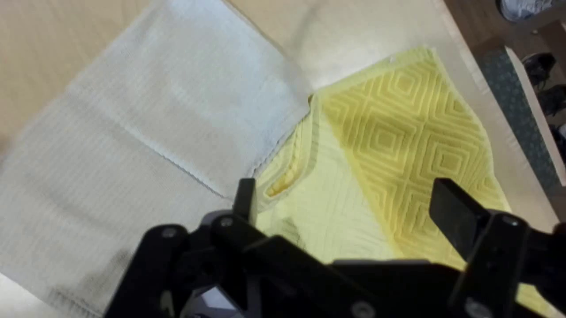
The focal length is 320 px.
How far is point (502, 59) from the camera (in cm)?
81.8
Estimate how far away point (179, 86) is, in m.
0.35
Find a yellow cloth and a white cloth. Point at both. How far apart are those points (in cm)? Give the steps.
Yellow cloth: pixel (390, 134), depth ~ 39.7 cm
White cloth: pixel (166, 124), depth ~ 34.8 cm
Difference across the image ~ 25.6 cm
Depth difference = 39.7 - 34.8 = 4.9 cm
Total distance = sqrt(difference across the image**2 + depth difference**2) = sqrt(25.6**2 + 4.9**2) = 26.1 cm
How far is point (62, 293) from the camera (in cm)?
32.4
